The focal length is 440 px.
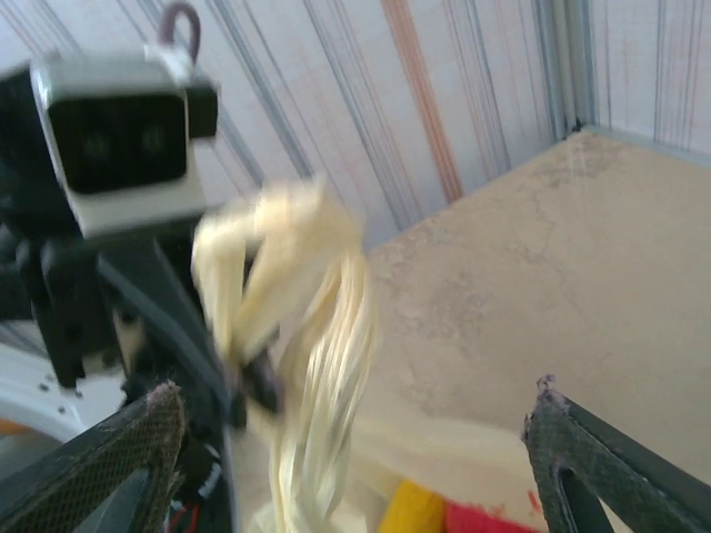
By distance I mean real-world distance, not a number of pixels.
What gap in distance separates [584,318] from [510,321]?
3.06 inches

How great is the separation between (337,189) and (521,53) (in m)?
0.378

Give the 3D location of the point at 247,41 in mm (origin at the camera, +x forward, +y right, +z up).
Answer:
(592, -144, 302)

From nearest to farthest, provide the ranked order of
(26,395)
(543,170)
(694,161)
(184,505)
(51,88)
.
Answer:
1. (51,88)
2. (26,395)
3. (184,505)
4. (694,161)
5. (543,170)

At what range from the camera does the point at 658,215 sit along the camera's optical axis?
539 millimetres

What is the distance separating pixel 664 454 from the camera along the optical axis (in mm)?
351

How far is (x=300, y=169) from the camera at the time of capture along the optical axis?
70.2cm

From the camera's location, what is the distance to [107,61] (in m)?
0.142

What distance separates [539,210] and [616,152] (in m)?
0.165

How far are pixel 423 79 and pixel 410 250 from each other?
0.273m

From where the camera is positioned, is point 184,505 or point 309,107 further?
point 309,107

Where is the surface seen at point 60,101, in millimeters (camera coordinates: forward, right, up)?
(127, -85, 47)

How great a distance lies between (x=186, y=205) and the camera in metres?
0.187

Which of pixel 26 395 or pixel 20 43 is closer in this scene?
pixel 26 395

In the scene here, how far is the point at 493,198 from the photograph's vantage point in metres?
0.699

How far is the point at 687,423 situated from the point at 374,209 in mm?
533

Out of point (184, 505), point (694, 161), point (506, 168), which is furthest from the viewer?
point (506, 168)

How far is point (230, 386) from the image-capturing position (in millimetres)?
126

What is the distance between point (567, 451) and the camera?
8.1cm

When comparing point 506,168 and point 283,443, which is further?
point 506,168

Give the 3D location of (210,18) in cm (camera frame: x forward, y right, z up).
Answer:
(56.6, -18.5, 32.0)

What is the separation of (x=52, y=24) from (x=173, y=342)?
22.75 inches

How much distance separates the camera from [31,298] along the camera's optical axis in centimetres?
16.3
